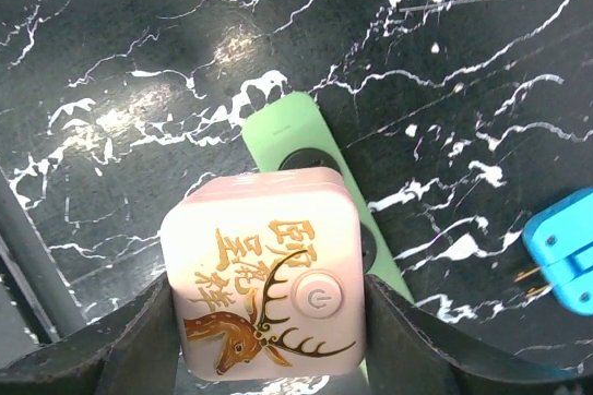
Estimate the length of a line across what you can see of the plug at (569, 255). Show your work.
Real span ≈ 6.7 cm
Opposite edges: (569, 195), (569, 309)
Span in the image = 309 − 195 = 114 px
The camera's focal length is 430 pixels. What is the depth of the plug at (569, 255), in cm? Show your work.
Depth = focal length × real span ÷ span in the image = 430 × 6.7 ÷ 114 = 25.3 cm
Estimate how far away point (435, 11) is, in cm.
24.7
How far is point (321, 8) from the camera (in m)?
0.25
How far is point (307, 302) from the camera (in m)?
0.12
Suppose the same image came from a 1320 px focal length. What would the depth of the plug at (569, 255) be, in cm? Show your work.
Depth = focal length × real span ÷ span in the image = 1320 × 6.7 ÷ 114 = 77.6 cm
